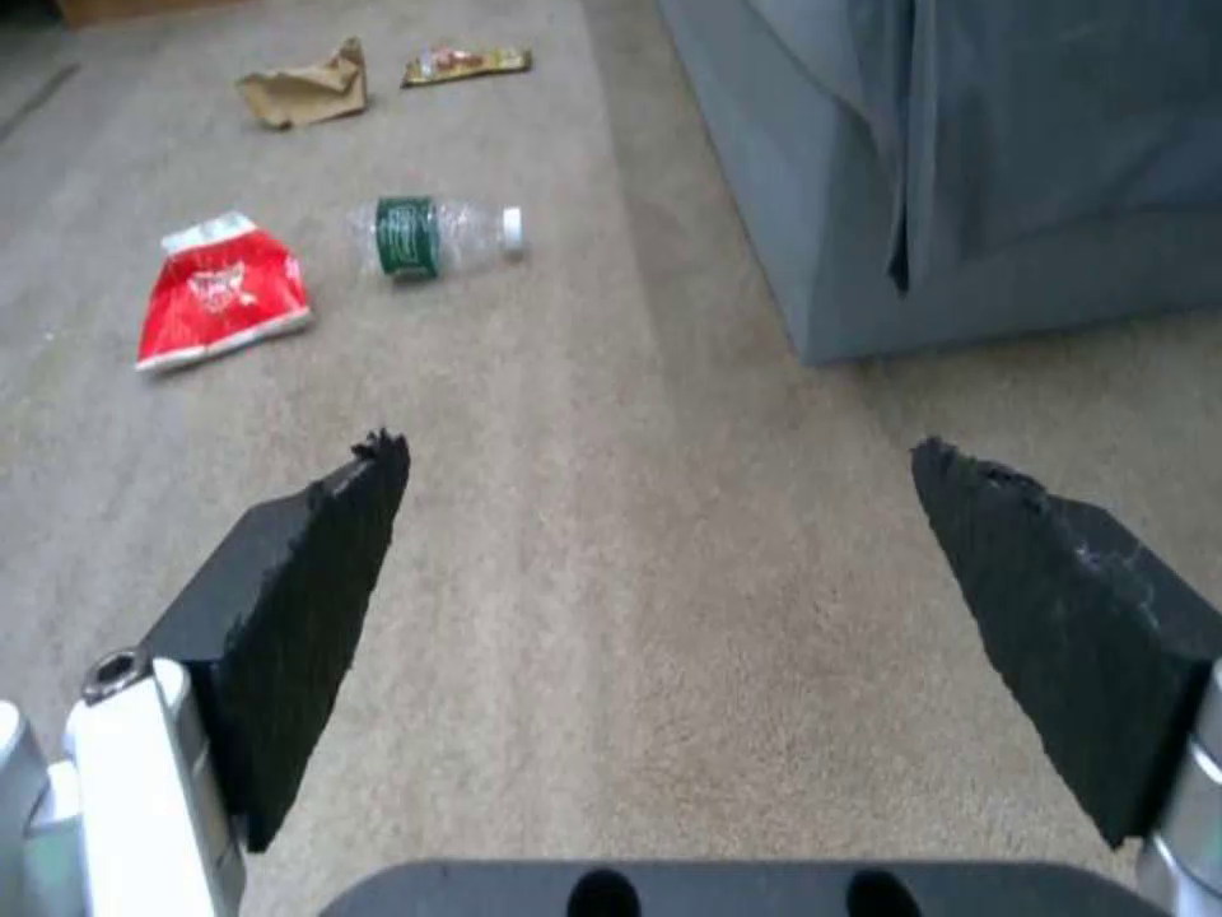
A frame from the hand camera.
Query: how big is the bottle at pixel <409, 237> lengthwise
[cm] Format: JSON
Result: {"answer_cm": 17.2}
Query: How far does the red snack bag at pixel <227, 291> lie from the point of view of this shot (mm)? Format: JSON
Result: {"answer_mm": 620}
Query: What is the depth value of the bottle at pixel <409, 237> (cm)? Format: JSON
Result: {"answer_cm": 63.3}
